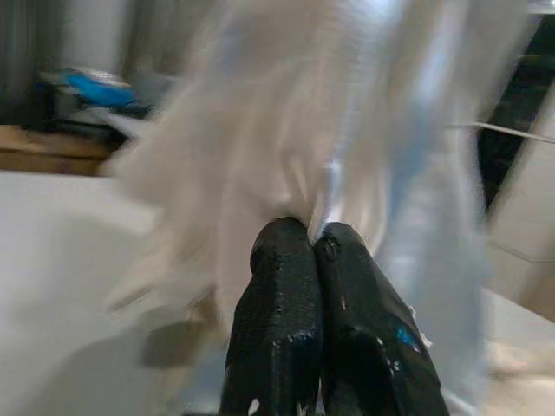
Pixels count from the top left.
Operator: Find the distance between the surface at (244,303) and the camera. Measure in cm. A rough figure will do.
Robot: 6 cm or so.
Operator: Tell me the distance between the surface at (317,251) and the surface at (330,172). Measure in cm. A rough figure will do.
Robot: Just about 2 cm.
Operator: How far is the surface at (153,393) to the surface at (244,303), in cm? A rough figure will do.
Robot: roughly 23 cm
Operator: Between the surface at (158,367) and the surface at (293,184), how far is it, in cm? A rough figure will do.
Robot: About 23 cm.
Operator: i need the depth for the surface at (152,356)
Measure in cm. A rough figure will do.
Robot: The depth is 27 cm.
